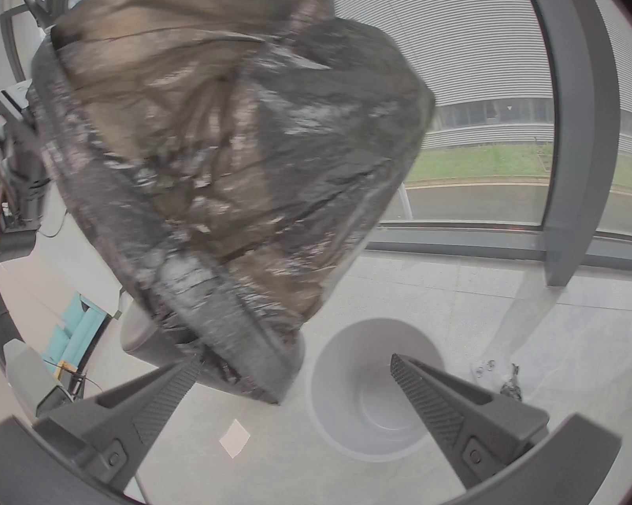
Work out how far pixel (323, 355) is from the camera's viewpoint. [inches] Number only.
13.4
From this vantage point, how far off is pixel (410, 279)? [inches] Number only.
24.2
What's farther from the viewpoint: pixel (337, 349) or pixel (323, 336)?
pixel (323, 336)
